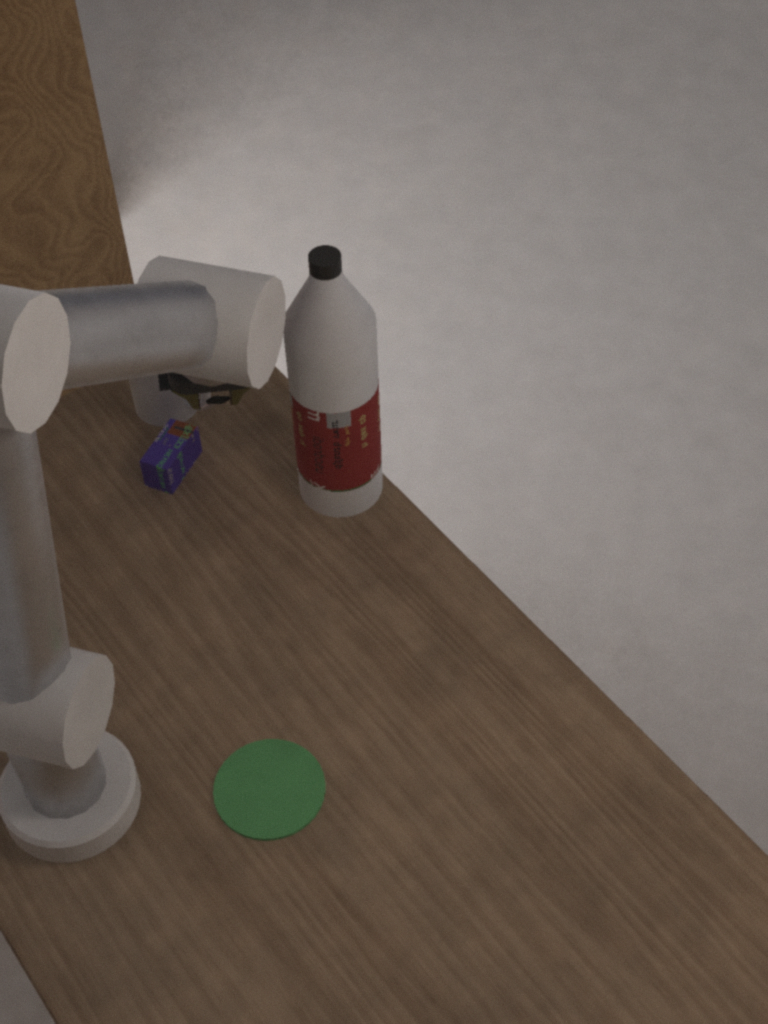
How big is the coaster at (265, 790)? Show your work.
Actual span ≈ 9.9 cm
Edge pixels: (213, 790), (324, 790)
Apparent span = 324 - 213 = 111 px
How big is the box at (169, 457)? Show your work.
Actual span ≈ 7.8 cm
Edge pixels: (150, 486), (192, 425)
Apparent span = sqrt((192 - 150)^2 + (486 - 425)^2) = 74 px
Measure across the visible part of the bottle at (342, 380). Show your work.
Actual span ≈ 8.6 cm
Edge pixels: (288, 382), (378, 379)
Apparent span = sqrt((378 - 288)^2 + (382 - 379)^2) = 90 px
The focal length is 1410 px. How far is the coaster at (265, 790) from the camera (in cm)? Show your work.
Distance = focal length * actual span / apparent span = 1410 * 9.9 / 111 = 125.8 cm
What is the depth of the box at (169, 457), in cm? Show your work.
Distance = focal length * actual span / apparent span = 1410 * 7.8 / 74 = 148.6 cm
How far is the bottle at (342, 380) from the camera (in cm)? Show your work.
Distance = focal length * actual span / apparent span = 1410 * 8.6 / 90 = 134.7 cm
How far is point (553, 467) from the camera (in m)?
2.356
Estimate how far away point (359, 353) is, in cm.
130.5
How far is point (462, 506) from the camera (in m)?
2.306
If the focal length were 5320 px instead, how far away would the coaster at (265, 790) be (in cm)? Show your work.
Distance = focal length * actual span / apparent span = 5320 * 9.9 / 111 = 474.5 cm
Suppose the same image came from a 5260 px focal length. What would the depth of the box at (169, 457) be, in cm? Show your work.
Distance = focal length * actual span / apparent span = 5260 * 7.8 / 74 = 554.4 cm
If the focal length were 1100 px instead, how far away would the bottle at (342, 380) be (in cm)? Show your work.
Distance = focal length * actual span / apparent span = 1100 * 8.6 / 90 = 105.1 cm
